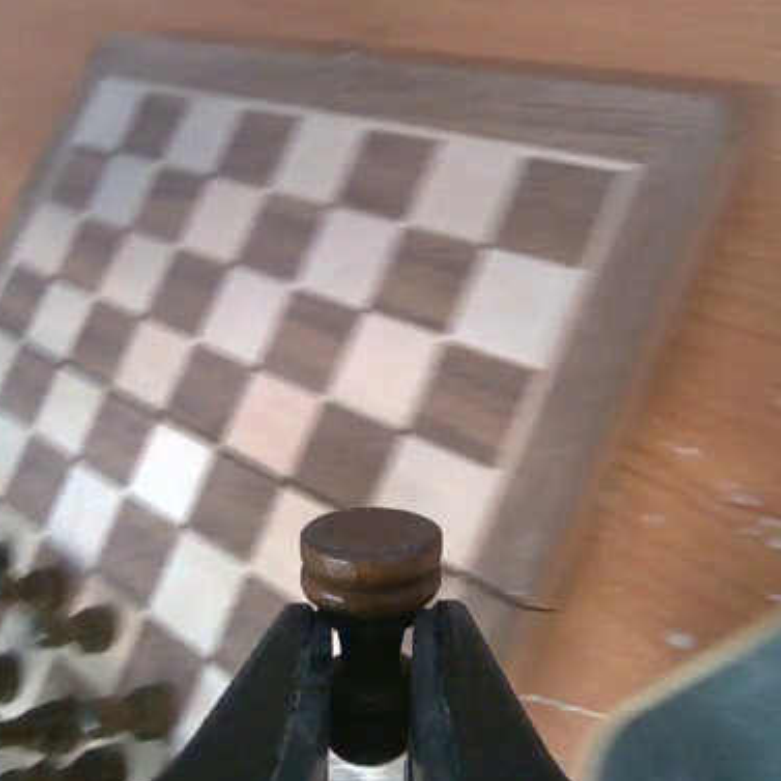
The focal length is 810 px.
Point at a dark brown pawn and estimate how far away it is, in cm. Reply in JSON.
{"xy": [92, 630], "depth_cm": 25.9}
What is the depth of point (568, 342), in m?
0.216
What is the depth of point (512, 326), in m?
0.226
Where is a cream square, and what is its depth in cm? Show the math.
Location: (276, 413)
Opposite edges: (255, 461), (291, 384)
Apparent size = sqrt((291 - 255)^2 + (461 - 384)^2) = 85 px
Physical size: about 2.7 cm
Distance from the camera = focal length * physical size / apparent size = 810 * 2.7 / 85 = 25.7 cm
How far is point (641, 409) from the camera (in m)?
0.225
